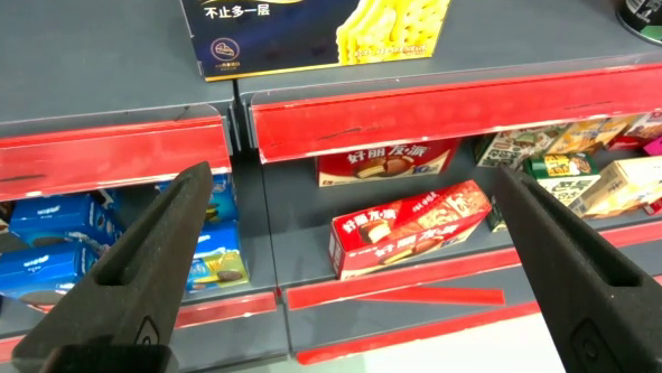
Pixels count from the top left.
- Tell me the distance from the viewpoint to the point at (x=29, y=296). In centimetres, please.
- 44.4 centimetres
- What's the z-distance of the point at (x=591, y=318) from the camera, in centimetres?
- 7.5 centimetres
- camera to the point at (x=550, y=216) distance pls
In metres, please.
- 0.097 metres
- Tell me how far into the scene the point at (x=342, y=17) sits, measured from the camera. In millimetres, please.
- 219 millimetres
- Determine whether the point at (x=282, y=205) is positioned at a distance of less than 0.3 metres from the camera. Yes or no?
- no
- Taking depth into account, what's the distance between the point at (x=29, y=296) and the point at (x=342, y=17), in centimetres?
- 50.5 centimetres
